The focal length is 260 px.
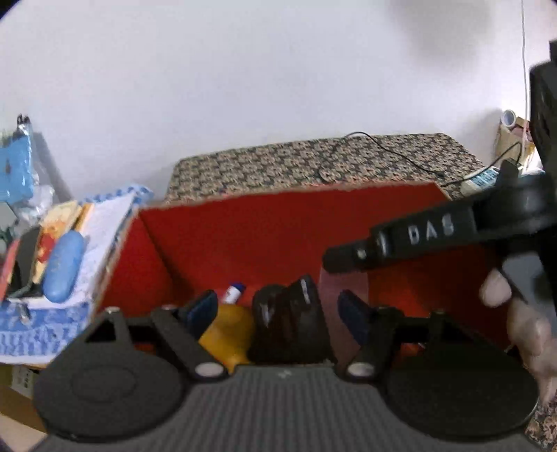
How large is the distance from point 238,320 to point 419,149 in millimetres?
583

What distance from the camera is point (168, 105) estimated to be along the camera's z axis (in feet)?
1.577

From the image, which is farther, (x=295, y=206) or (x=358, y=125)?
(x=358, y=125)

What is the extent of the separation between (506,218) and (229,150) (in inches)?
23.01

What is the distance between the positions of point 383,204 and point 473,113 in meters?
0.742

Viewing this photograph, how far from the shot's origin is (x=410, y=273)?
28.6 cm

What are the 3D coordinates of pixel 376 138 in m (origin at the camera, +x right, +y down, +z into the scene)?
(0.230, -0.237, 0.603)

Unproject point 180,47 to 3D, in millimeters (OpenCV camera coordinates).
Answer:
(-217, -381, 402)

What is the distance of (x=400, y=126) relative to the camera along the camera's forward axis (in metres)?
0.621

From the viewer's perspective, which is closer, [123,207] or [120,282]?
[120,282]

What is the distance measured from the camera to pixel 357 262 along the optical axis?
0.466ft

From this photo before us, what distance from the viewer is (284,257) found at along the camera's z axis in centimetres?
26.6

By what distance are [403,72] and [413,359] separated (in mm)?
688

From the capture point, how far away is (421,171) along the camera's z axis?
48.3cm

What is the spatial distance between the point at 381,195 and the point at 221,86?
1.449 feet

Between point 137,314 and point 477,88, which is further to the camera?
point 477,88

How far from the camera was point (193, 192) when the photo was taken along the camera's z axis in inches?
17.73

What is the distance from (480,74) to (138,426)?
967mm

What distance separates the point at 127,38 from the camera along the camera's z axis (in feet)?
1.149

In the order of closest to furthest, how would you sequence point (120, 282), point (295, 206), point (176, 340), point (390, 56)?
point (176, 340) < point (120, 282) < point (295, 206) < point (390, 56)

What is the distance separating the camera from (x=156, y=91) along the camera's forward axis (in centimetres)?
45.1

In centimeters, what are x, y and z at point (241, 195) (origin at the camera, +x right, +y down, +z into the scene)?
(-3.6, -3.0, 21.1)

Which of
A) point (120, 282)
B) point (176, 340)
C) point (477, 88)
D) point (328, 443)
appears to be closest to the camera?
point (328, 443)
